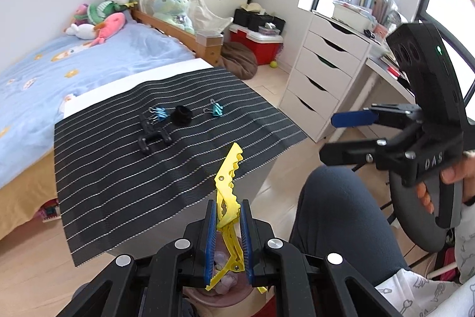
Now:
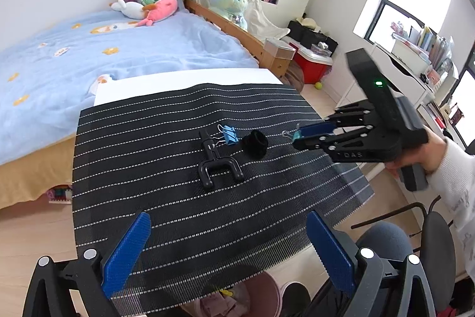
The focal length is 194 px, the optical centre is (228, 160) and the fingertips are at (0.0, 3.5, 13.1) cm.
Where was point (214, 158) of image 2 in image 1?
[148, 132]
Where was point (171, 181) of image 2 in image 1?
[121, 154]
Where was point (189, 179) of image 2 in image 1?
[133, 150]
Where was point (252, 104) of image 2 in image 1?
[183, 88]
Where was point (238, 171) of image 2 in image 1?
[166, 136]
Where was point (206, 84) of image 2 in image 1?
[145, 82]
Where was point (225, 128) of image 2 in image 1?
[156, 109]
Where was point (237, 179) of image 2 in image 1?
[167, 142]
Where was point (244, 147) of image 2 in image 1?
[172, 120]
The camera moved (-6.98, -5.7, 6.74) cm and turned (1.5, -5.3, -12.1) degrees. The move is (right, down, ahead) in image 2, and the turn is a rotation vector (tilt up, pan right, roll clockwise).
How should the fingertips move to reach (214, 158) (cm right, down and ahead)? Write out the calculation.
Match in image 1: (148, 132)
Lens distortion: too large to triangulate
Depth ≈ 22.8 cm
Right of the camera = (x − centre x) × depth / focal length = (214 − 228) × 22.8 / 194 = -1.6 cm
Down from the camera = (y − centre y) × depth / focal length = (158 − 160) × 22.8 / 194 = -0.2 cm
From the fingertips = (right, down, depth) − fingertips = (-1.6, -0.2, 22.8) − (0.0, 3.5, 13.1) = (-1.6, -3.7, 9.7) cm
Would the fingertips close on that exact spot? no
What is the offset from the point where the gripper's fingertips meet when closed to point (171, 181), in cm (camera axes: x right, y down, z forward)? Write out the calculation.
Match in image 1: (121, 154)
Lens distortion: too large to triangulate
Depth ≈ 21.0 cm
Right of the camera ≈ -6.4 cm
Down from the camera ≈ 2.4 cm
From the fingertips = (right, down, depth) − fingertips = (-6.4, 2.4, 21.0) − (0.0, 3.5, 13.1) = (-6.4, -1.1, 7.9) cm
Would the fingertips close on that exact spot? no
